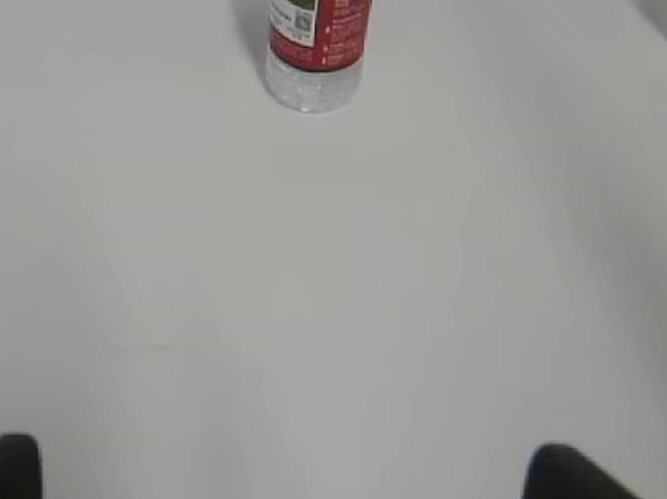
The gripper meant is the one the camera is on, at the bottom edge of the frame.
Input: Looking at the gripper, is the bottle off to its left or its right?
Output: right
Input: Quick check: fingertips to the bottle, along the approach axis, how far? No need to be exact.
Output: about 0.38 metres
